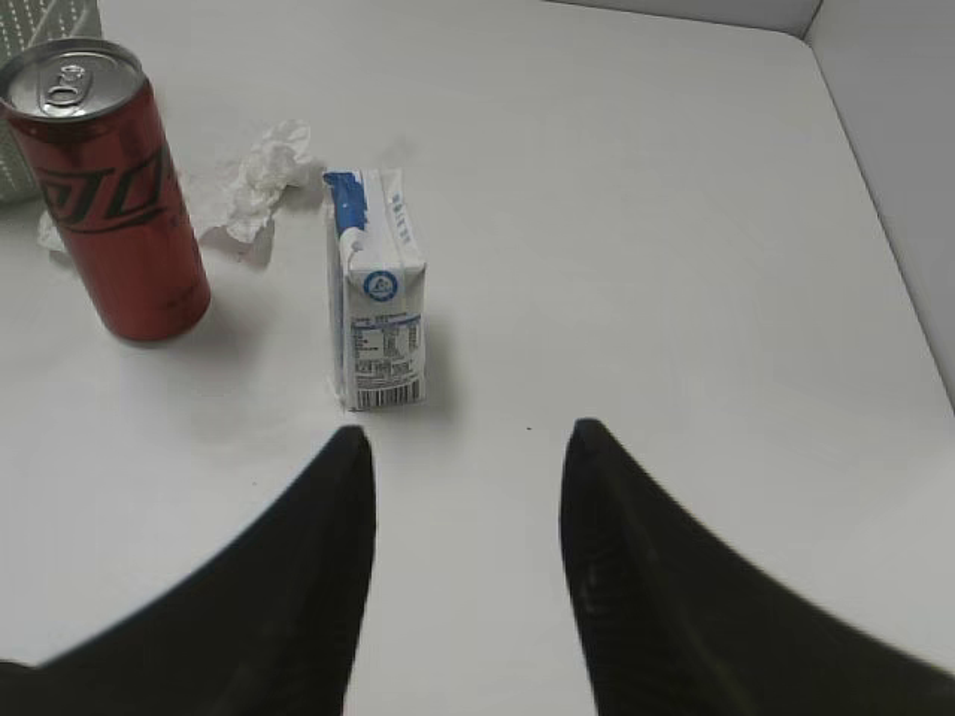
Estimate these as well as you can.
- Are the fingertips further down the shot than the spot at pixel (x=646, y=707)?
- No.
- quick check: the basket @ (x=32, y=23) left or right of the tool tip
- Left, judging by the image.
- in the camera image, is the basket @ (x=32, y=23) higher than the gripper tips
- Yes.
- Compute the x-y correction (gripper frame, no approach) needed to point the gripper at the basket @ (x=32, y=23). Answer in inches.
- It's 9.8 in left and 2.3 in up in the gripper's frame.
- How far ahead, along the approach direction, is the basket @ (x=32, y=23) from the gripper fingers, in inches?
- Still 14.6 in.
